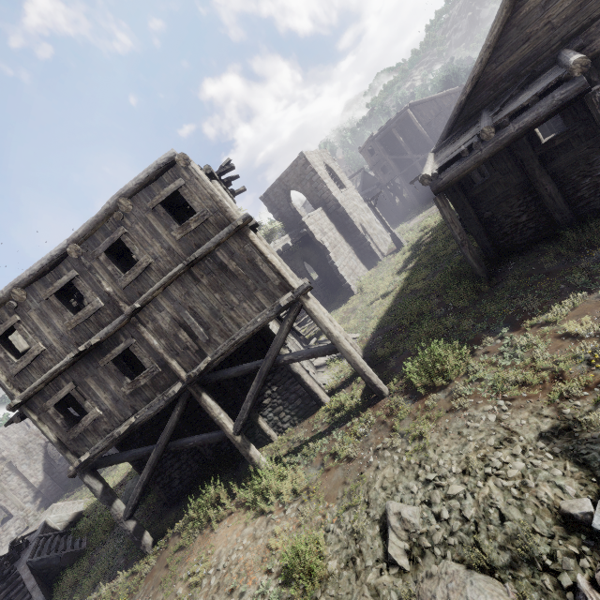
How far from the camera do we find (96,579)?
1082cm

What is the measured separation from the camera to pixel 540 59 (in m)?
9.55

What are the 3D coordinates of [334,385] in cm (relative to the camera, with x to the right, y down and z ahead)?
(148, 371, 1298)

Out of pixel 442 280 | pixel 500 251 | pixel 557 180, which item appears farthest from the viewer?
pixel 442 280

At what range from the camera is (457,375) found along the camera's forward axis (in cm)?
844

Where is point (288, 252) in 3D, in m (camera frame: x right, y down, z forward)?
(-0.97, -3.93, 24.91)

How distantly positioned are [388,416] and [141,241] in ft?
30.6

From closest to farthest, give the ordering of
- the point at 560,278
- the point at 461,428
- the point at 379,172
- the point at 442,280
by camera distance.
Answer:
the point at 461,428
the point at 560,278
the point at 442,280
the point at 379,172

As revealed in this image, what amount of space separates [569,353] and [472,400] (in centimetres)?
225

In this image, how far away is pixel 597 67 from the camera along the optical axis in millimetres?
8961

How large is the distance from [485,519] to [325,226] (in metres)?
21.9

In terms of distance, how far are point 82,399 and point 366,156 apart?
38878 millimetres

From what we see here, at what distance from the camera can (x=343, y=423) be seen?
10203 mm

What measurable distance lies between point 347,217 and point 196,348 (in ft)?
65.0

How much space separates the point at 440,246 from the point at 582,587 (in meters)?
17.9

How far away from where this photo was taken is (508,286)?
34.3 feet

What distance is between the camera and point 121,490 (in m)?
19.4

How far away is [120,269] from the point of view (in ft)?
31.4

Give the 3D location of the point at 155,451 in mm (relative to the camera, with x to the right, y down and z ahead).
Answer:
(-4775, 4992, 9891)

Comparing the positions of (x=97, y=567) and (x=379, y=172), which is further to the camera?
(x=379, y=172)

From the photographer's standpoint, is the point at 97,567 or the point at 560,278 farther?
the point at 97,567

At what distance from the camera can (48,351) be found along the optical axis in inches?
379

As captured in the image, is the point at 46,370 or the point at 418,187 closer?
the point at 46,370
